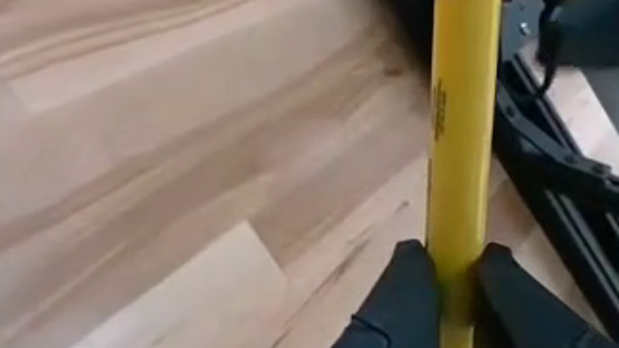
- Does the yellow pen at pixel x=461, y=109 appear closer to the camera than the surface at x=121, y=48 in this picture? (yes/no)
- yes
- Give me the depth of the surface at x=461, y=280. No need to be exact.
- ~10 cm
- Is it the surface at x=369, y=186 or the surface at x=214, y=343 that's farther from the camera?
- the surface at x=369, y=186
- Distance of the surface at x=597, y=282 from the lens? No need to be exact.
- ~46 cm
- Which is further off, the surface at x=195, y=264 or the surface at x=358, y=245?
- the surface at x=358, y=245
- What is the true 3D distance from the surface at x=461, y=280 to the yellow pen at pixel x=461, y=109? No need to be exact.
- ~3 cm
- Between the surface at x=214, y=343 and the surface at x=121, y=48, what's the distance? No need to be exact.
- ~15 cm
